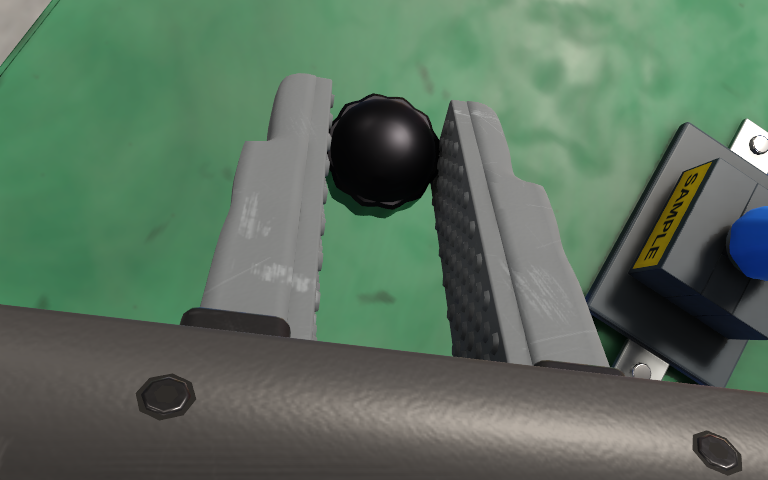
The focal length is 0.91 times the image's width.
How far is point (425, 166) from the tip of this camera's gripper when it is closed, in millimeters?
15

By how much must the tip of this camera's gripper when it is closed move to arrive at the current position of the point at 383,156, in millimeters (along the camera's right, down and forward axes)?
(0, 7, -12)

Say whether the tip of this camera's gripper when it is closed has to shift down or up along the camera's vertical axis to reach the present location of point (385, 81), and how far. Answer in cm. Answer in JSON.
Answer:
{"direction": "up", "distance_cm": 5.3}

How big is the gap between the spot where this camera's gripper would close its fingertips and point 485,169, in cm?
3.4

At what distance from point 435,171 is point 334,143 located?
0.022m

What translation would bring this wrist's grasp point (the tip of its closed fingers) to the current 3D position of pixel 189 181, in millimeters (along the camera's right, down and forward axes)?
(-88, -3, 168)

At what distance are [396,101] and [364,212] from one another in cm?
2.4

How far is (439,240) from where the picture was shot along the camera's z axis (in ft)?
0.454

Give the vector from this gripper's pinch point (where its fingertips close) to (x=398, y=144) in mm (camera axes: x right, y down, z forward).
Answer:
(3, 5, -12)

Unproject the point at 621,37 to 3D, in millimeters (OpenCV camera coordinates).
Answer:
(122, -104, 360)

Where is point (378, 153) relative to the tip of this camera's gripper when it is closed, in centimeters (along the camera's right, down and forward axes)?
(-0.1, 0.7, -1.3)

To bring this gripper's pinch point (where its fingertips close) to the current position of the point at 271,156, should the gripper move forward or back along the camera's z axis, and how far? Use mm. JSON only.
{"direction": "back", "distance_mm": 37}

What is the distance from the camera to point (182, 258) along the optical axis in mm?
314

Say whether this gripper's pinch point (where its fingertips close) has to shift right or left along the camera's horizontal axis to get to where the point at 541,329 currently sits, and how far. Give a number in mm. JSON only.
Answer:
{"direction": "right", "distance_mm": 21}

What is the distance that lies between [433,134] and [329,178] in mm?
24

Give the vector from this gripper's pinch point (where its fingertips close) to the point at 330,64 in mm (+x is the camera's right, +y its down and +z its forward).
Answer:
(-25, -60, 184)

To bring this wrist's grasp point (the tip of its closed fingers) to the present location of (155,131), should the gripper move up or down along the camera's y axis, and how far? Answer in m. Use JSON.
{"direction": "up", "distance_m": 0.026}

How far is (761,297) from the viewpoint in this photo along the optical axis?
31.3 centimetres

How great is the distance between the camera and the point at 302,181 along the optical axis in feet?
0.362

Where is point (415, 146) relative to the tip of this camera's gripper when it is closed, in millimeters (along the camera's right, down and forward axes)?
(6, 5, -10)
